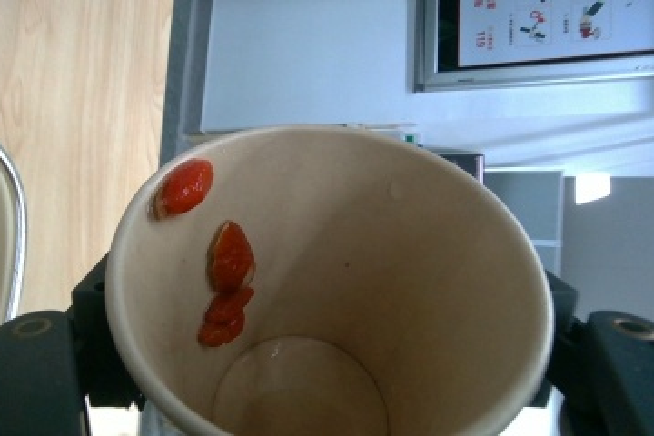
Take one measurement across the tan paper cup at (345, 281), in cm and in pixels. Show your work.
True span ≈ 7.6 cm
Opposite edges: (108, 281), (544, 281)
Apparent span = 544 − 108 = 436 px
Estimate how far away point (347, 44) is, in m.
1.434
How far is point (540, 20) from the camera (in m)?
1.237
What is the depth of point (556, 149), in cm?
155.3
